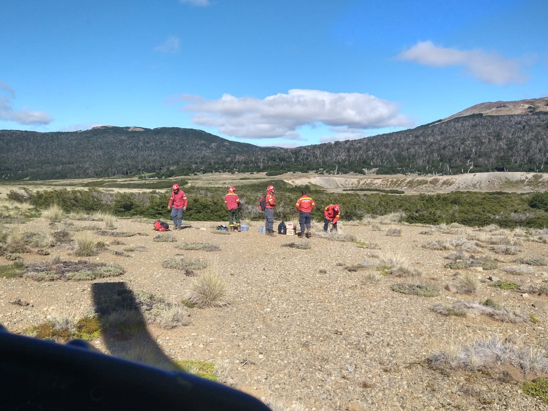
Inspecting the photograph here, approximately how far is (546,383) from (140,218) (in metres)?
20.7

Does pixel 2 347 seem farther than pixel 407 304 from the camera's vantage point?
No

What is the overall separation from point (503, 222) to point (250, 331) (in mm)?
23292

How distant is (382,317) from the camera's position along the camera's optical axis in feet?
23.7

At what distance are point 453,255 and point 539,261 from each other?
7.65ft

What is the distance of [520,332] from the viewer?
668 cm

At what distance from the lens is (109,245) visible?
1263cm

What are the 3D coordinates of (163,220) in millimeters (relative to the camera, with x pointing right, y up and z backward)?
(-5961, -808, -22089)

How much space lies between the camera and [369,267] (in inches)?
448

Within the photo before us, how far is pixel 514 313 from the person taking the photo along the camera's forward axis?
293 inches

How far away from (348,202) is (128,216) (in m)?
16.4

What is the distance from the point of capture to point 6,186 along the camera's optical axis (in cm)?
5183

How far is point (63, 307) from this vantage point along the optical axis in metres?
6.56

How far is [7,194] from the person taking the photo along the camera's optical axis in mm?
28571

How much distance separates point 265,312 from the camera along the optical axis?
731 cm

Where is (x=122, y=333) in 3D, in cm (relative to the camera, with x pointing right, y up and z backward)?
(-219, -186, -584)

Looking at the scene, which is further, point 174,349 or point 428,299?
point 428,299

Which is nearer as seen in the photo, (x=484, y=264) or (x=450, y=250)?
(x=484, y=264)

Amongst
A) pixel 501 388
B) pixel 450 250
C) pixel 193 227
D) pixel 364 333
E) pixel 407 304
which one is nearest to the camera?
pixel 501 388

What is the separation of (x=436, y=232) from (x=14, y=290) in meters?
18.4

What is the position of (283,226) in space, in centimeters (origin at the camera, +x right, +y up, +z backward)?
(40, -90, -1742)

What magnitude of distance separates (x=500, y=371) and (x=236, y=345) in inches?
132

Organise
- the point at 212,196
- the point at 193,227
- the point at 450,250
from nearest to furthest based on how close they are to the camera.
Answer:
the point at 450,250, the point at 193,227, the point at 212,196
